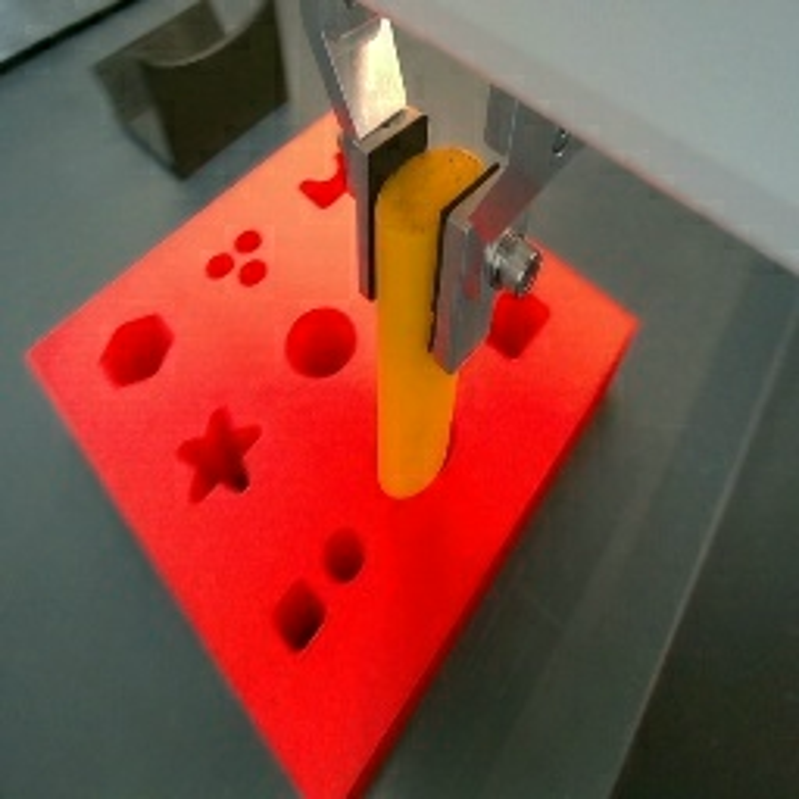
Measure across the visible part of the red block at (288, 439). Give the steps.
Physical span ≈ 24.0 cm
Opposite edges: (78, 311), (496, 567)
Span in the image = √((496 - 78)² + (567 - 311)²) = 490 px
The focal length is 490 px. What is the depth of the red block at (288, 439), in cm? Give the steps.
Depth = focal length · physical span / span in the image = 490 · 24.0 / 490 = 24.0 cm
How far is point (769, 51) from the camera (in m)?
0.053
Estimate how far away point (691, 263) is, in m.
0.347
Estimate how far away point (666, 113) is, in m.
0.061
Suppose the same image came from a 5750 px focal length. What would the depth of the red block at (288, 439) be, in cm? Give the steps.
Depth = focal length · physical span / span in the image = 5750 · 24.0 / 490 = 281.6 cm
